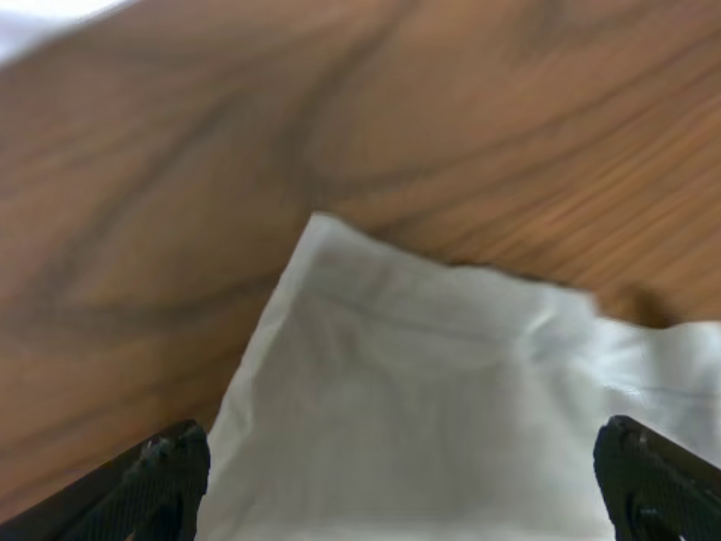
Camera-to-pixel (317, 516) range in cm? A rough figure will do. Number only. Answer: 13
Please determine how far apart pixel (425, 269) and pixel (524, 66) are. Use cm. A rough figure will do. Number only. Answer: 8
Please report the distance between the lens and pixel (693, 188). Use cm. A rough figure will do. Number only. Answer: 15
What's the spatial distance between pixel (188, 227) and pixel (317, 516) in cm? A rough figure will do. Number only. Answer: 9
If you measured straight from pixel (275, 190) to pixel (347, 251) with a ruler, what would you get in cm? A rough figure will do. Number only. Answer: 3
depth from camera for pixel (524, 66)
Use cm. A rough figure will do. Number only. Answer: 16
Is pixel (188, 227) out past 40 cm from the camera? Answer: no
